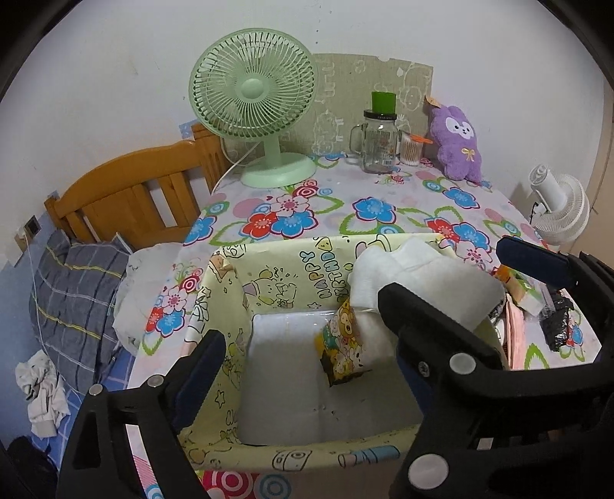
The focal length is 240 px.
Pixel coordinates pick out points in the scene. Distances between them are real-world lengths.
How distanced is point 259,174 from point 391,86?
1.337ft

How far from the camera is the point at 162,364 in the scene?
0.682 feet

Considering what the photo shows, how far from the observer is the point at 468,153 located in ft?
1.406

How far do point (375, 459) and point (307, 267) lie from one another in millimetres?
146

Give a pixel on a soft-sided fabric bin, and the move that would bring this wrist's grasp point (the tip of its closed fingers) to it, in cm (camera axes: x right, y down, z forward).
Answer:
[230, 291], offset (-6.5, -1.5, 5.7)

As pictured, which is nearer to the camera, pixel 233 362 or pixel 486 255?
pixel 233 362

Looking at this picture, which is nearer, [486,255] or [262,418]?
[262,418]

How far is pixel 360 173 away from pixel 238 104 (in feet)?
0.977

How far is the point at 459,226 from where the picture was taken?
0.342m

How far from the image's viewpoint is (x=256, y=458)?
81mm

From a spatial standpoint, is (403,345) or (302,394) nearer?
(403,345)

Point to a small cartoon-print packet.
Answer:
(343, 344)

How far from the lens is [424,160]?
555mm

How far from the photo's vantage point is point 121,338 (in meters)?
0.499

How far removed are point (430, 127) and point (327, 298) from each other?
21.91 inches

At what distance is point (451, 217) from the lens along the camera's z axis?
0.361 m

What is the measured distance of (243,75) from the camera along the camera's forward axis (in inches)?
10.25

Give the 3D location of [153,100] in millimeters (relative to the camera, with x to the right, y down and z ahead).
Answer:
(-424, -457, 412)

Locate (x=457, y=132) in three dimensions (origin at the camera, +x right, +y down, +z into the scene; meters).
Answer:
(0.364, -0.334, 0.424)
